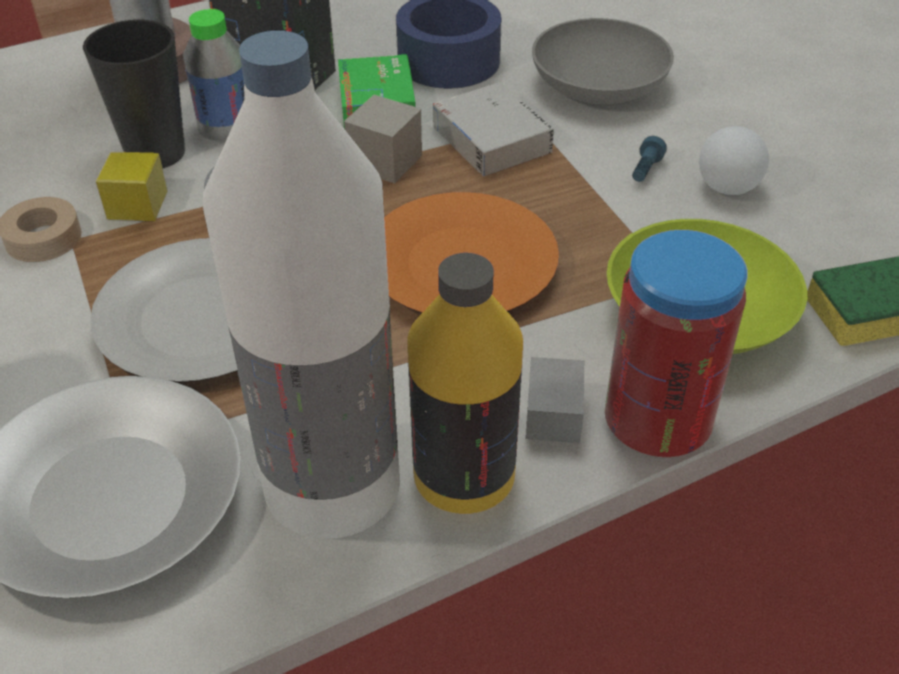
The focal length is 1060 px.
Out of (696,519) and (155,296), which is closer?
(155,296)

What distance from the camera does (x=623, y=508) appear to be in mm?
692

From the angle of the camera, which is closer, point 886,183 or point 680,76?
point 886,183

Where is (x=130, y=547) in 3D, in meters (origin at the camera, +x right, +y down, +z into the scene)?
(-0.194, 0.128, 0.643)

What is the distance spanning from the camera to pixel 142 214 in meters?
0.870

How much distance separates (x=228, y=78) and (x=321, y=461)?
1.482 ft

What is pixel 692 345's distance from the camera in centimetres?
61.6

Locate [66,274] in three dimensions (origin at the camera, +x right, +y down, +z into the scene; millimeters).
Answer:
(-300, -49, 829)

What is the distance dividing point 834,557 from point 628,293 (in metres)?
1.096

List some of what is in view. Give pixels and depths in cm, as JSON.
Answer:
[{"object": "bowl", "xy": [602, 59], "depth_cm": 104.7}, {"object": "plate", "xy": [110, 484], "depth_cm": 67.7}]

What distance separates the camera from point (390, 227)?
0.847 m

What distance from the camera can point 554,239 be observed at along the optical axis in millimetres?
833

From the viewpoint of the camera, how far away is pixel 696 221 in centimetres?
82.0

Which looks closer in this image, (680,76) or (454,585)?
(454,585)

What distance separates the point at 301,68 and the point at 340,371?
0.163 meters

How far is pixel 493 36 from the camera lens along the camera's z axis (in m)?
1.005

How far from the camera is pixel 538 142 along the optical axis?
0.926 meters

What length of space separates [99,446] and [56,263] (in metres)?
0.207
